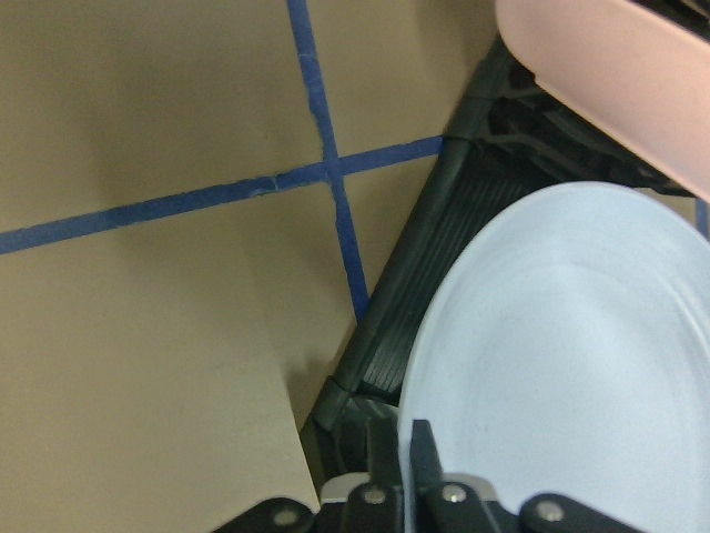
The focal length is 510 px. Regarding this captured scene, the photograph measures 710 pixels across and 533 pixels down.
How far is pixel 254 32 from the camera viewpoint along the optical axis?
258 mm

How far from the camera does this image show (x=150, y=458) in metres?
0.279

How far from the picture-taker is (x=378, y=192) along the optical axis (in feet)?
0.940

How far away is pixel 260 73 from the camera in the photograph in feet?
0.859

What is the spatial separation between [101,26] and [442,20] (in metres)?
0.172

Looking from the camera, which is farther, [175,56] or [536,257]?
[175,56]

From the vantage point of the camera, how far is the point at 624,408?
0.213 meters

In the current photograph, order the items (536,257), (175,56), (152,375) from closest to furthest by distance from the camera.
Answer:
(536,257) < (175,56) < (152,375)

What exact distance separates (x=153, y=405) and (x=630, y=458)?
9.06 inches

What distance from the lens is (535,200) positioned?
0.602ft

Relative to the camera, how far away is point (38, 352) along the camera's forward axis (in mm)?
253

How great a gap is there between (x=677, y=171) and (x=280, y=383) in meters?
0.216

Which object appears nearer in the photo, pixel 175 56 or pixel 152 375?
pixel 175 56

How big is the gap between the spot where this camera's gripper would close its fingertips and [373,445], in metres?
0.022

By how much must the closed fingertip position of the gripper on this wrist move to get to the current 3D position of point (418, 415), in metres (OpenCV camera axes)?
(0.008, -0.009, 0.010)

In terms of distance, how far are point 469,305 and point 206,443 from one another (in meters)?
0.180

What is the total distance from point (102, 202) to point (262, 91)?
9.7cm

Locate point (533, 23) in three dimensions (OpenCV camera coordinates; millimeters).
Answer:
(71, -99, 208)

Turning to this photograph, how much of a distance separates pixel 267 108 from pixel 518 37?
125mm

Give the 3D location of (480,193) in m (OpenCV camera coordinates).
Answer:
(0.067, -0.041, 0.282)

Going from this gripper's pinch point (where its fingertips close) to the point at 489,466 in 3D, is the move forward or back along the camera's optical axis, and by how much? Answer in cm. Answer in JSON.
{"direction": "forward", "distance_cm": 2.6}

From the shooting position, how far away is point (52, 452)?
26.2 centimetres

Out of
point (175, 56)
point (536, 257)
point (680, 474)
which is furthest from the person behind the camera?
point (175, 56)

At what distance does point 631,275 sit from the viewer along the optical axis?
0.696ft

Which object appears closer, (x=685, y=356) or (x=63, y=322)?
(x=685, y=356)

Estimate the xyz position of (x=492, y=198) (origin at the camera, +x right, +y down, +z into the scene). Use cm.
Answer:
(7.4, -3.9, 28.3)

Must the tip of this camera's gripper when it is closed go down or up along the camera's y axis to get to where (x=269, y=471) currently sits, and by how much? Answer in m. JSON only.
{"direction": "down", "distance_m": 0.059}
